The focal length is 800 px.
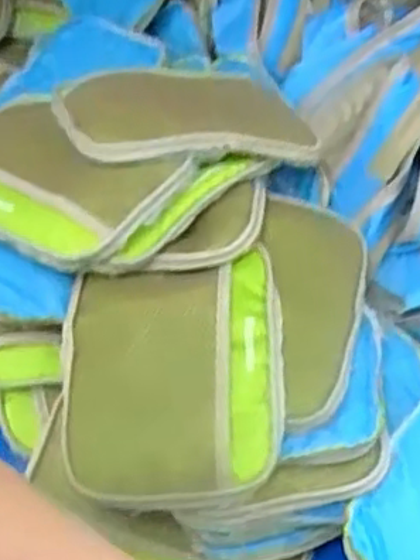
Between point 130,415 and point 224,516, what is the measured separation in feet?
0.31

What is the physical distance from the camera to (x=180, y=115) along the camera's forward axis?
53.9 centimetres

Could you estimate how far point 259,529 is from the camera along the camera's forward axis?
0.47m

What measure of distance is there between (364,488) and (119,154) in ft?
0.86

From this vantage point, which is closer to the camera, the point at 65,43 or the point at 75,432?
the point at 75,432

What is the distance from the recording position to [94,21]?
2.477ft

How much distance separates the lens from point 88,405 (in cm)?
53.2

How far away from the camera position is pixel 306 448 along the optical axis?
0.47 meters

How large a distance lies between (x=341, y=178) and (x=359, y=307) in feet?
0.47

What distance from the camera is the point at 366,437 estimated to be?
1.560ft

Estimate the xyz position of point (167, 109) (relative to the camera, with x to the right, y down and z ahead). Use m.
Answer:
(-0.028, -0.112, 0.544)

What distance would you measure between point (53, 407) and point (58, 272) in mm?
94

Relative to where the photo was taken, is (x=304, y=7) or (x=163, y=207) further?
(x=304, y=7)

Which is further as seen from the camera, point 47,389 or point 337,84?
point 337,84

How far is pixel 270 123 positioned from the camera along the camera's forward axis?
57.2 centimetres

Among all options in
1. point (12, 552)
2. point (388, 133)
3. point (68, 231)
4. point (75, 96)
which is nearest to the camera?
point (12, 552)

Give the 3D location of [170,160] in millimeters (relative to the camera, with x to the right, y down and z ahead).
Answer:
(-26, -77, 529)

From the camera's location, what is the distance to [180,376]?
0.50 meters

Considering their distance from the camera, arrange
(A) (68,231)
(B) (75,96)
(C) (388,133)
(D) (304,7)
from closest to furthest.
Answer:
(A) (68,231), (B) (75,96), (C) (388,133), (D) (304,7)

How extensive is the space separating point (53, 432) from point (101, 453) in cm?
4.2

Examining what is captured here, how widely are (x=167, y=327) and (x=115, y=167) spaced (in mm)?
110

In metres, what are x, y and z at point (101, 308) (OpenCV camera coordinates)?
(-0.071, 0.019, 0.521)

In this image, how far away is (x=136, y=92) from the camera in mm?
569
